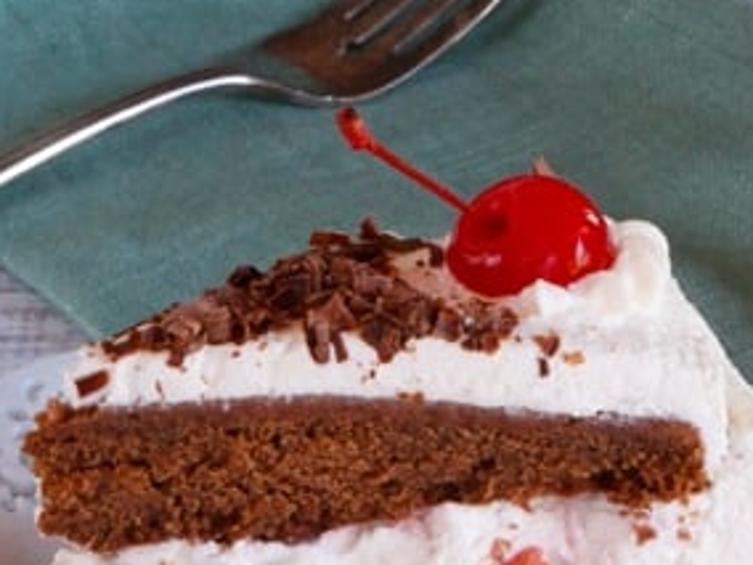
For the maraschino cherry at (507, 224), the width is 0.019m.
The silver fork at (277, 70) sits 0.916m from the camera.
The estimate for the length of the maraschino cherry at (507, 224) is 0.042m.
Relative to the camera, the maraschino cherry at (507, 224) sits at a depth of 0.733m.
